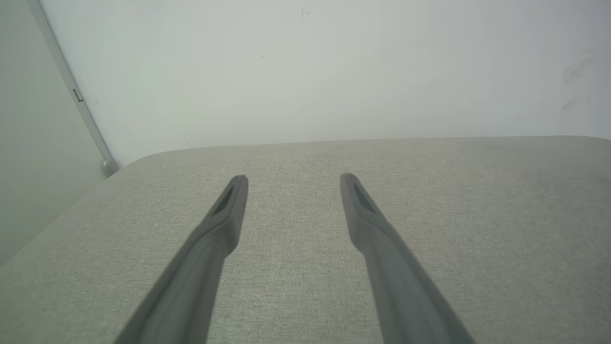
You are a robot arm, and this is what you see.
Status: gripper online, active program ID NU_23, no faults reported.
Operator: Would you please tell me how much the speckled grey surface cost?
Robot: Sorry, the photo can't show its price.
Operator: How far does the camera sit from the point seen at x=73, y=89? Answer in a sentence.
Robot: In this image, the depth of the point seen at x=73, y=89 is roughly 63.6 centimetres.
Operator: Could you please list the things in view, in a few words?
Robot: Two grey gripper fingers, a speckled grey surface, a white wall, and a thin grey strip.
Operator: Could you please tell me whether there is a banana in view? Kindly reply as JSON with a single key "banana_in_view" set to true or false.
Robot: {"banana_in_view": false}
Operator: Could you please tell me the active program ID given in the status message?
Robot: It is NU_23.
